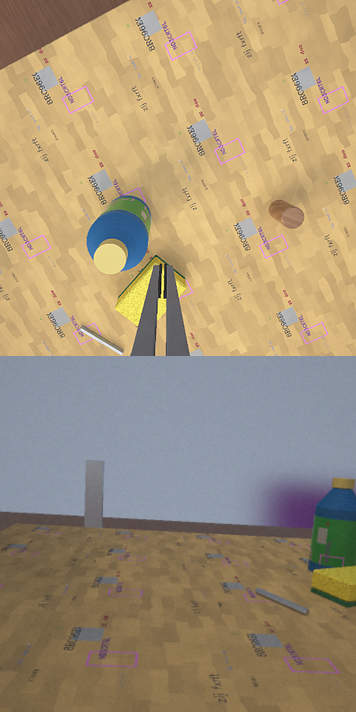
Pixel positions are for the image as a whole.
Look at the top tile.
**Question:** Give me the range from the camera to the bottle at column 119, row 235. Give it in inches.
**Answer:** 10.4

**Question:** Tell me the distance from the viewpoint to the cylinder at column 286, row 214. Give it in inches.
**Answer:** 13.7

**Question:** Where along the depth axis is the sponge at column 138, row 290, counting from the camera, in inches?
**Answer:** 14.4

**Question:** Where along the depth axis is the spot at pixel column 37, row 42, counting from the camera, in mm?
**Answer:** 921

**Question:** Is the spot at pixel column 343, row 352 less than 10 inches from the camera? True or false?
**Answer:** false

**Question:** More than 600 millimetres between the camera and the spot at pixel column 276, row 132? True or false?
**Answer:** false

